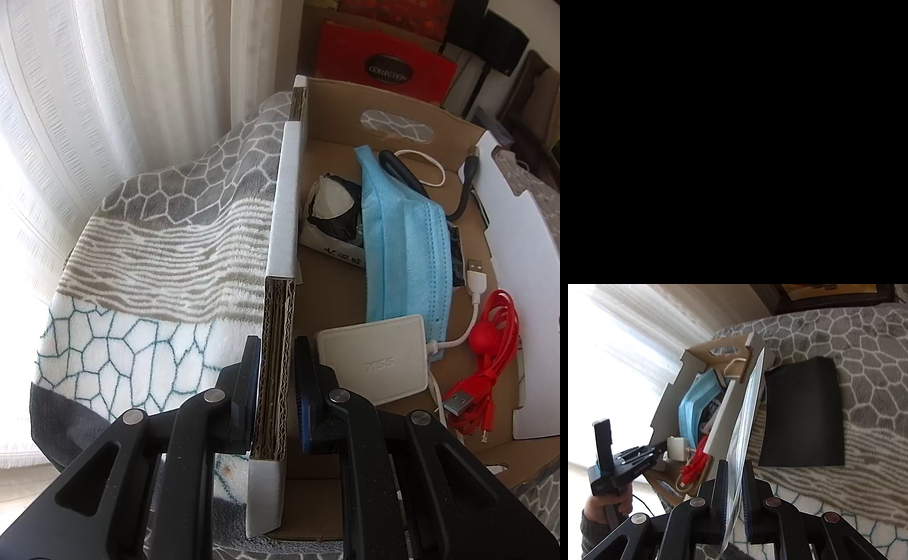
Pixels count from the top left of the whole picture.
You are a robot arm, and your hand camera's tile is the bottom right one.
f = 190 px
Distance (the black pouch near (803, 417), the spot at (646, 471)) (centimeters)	25
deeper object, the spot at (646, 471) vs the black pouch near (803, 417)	spot at (646, 471)
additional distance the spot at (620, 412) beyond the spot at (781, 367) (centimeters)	25
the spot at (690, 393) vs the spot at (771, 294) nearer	spot at (690, 393)
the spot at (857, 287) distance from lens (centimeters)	40
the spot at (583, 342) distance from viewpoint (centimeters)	35
